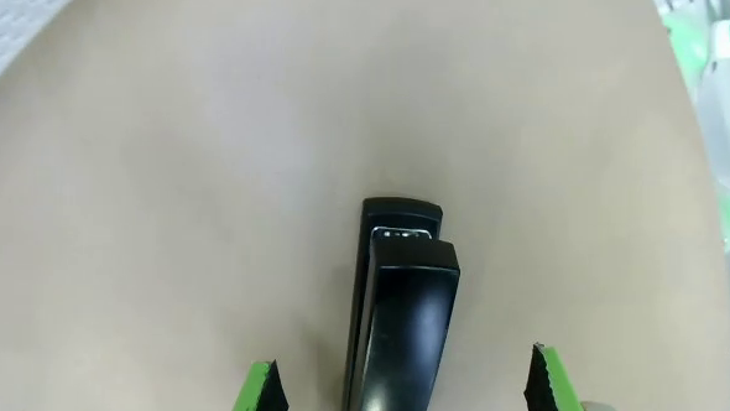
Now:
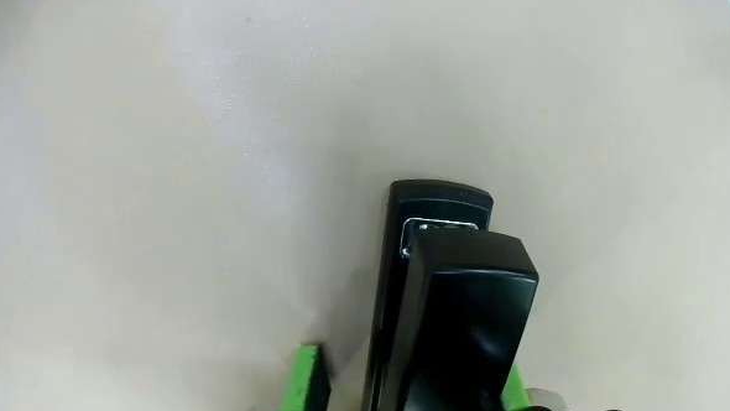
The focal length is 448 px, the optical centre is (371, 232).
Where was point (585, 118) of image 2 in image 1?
[524, 143]
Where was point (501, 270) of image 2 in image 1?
[432, 266]
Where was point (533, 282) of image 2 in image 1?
[456, 276]
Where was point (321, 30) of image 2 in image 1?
[305, 81]
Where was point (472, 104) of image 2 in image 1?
[426, 136]
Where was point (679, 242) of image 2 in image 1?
[617, 244]
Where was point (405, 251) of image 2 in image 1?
[369, 252]
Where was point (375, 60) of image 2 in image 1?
[348, 103]
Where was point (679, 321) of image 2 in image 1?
[623, 312]
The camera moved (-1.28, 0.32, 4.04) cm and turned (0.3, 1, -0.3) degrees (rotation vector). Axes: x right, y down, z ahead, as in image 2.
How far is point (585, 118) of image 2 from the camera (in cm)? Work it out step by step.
Match in image 1: (524, 143)
Lens distortion: too large to triangulate
Depth by eye ~ 14.0 cm
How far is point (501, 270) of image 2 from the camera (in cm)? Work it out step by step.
Match in image 1: (432, 266)
Lens distortion: small
With the camera's turn undone = (432, 266) rotated by (-0.3, -1, 0.3) degrees = (424, 269)
Shift in x = 424 - 501 = -77 px
Pixels from centre = 424 - 371 = 53 px
Depth = (focal length * move right - pixels from centre * move ahead) / shift = (448 * (-1.28) - 53 * 4.04) / (-77) = (-573.44 - 214.12) / (-77) = -787.56 / (-77) = 10.2 cm
